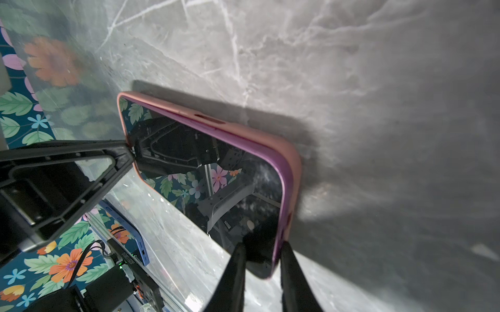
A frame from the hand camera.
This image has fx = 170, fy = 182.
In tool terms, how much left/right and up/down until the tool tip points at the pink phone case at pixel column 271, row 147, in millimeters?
right 6, up 55

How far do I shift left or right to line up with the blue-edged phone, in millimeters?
left 188

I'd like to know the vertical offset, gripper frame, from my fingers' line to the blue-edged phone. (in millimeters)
down 176

